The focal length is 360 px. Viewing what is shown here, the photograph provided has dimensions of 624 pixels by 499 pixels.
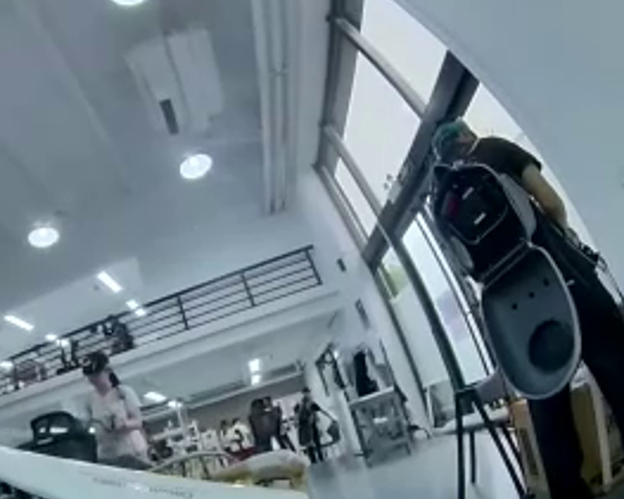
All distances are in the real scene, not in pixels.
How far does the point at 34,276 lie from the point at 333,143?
19.270ft

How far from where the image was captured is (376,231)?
5150mm

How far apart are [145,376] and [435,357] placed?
15.458 ft

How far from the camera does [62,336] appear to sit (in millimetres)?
5640

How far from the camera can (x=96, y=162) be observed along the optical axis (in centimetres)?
517.4

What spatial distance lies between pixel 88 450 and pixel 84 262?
18.929 ft

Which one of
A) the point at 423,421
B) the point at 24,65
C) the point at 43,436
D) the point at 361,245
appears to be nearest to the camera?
the point at 43,436

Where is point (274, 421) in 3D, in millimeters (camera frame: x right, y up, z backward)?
(-344, -2023, -4046)

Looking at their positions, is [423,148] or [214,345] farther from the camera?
[214,345]

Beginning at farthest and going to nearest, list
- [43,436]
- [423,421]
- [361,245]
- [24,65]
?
[361,245], [423,421], [24,65], [43,436]

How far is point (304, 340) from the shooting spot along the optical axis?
23.577 ft

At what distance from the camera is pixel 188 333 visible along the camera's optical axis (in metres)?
5.83

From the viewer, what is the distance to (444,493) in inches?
87.11

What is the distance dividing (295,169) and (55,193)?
4.05 meters

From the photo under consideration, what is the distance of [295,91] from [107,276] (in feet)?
15.09

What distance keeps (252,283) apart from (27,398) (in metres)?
4.85

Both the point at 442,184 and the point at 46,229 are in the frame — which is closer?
the point at 442,184

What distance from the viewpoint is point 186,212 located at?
22.411 ft

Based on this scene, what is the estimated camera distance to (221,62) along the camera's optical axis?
4857mm

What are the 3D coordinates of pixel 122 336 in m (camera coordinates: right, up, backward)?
(-3.360, -1.464, -5.760)

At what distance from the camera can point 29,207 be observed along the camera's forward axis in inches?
196.29

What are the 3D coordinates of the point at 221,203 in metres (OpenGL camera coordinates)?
(-1.660, 0.932, -7.033)

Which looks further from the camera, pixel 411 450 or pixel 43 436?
pixel 411 450
